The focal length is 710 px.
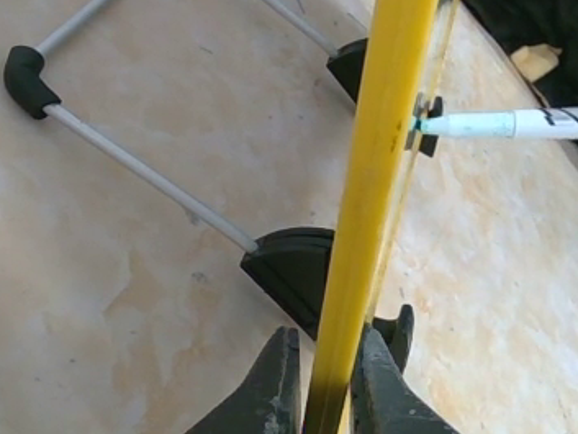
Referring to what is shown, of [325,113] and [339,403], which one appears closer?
[339,403]

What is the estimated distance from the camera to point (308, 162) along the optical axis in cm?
32.7

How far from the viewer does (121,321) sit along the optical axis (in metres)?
0.22

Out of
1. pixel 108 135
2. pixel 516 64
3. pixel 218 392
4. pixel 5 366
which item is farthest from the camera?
pixel 516 64

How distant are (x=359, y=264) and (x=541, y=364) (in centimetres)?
32.5

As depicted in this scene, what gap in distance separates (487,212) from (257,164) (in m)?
0.19

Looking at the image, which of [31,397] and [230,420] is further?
[31,397]

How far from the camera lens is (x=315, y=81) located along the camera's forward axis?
1.203 ft

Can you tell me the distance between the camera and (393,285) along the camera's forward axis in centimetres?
32.6

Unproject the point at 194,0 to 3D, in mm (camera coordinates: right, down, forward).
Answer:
(-42, -97, 328)

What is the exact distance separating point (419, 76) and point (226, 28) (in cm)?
26.4

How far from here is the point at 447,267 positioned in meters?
0.37

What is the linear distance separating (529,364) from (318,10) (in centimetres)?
23.0

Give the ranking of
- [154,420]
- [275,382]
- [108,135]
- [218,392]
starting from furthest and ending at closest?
[108,135] > [218,392] > [154,420] > [275,382]

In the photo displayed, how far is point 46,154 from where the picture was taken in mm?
231

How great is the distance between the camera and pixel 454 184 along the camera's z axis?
16.52 inches

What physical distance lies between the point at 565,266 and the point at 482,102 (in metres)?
0.13

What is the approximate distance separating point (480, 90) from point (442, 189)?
0.15 meters

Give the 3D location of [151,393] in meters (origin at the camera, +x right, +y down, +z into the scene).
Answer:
(-0.041, 0.053, 0.212)

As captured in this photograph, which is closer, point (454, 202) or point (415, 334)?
point (415, 334)

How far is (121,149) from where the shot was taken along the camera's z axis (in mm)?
249

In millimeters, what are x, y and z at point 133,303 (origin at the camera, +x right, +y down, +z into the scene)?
(-49, 27, 224)

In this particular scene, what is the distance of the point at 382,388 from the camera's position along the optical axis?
109 millimetres
